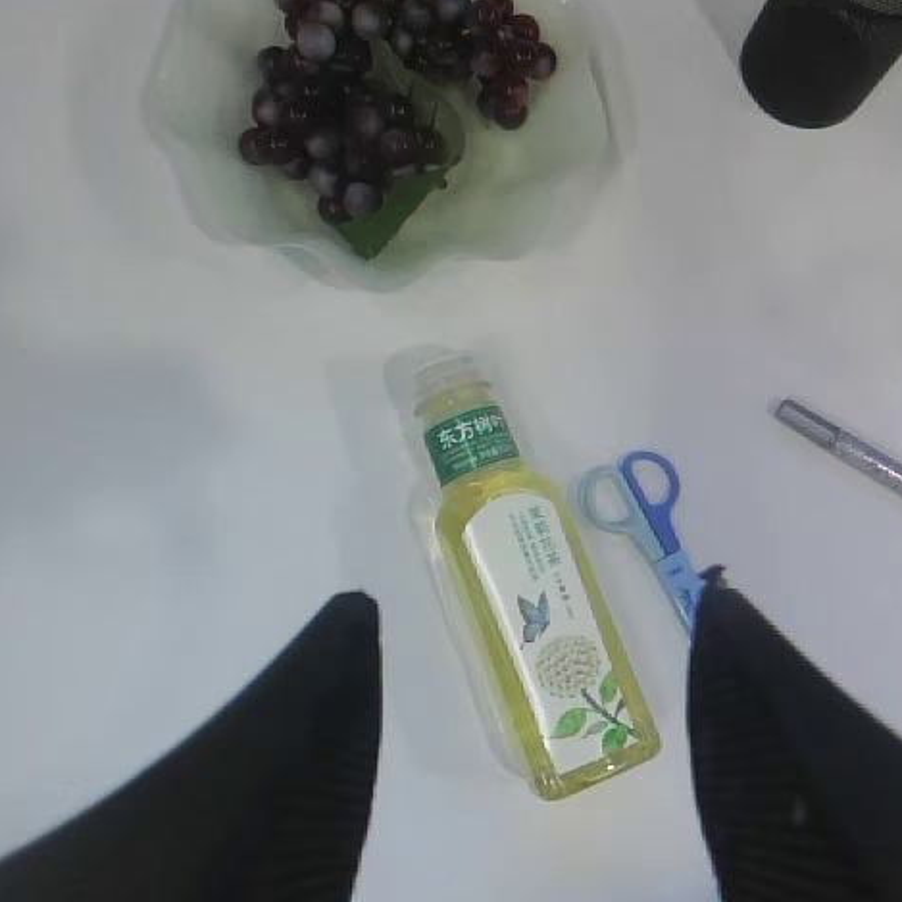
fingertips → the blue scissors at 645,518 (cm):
37.2
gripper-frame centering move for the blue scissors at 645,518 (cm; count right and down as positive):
[6.0, 15.5]
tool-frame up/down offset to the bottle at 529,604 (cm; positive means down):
15.6
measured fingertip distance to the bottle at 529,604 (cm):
29.8
